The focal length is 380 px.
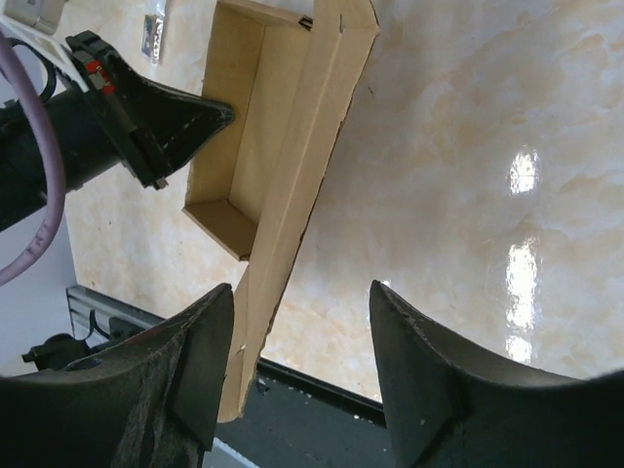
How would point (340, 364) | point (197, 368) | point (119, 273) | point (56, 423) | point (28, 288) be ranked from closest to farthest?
point (56, 423)
point (197, 368)
point (340, 364)
point (119, 273)
point (28, 288)

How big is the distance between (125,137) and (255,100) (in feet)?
0.414

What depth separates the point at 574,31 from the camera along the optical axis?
0.193 metres

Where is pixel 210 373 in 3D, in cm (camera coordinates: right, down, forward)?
(-2.9, 3.9, 10.9)

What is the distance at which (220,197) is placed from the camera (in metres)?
0.377

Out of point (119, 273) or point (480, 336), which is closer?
point (480, 336)

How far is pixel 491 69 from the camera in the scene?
0.720ft

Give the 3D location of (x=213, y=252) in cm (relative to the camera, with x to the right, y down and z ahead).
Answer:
(-11.0, 1.7, 42.7)

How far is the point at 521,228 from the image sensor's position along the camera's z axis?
225 mm

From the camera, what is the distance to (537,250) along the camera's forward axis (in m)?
0.221

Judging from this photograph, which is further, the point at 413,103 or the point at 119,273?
the point at 119,273

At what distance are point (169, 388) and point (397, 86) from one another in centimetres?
24.0

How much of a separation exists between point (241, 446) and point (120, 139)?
1.211ft

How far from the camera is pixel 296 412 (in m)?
0.377

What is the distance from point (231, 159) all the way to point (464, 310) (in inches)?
9.50

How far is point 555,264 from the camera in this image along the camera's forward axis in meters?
0.216

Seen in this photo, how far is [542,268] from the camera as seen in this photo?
0.725 feet

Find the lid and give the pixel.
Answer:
(301, 166)
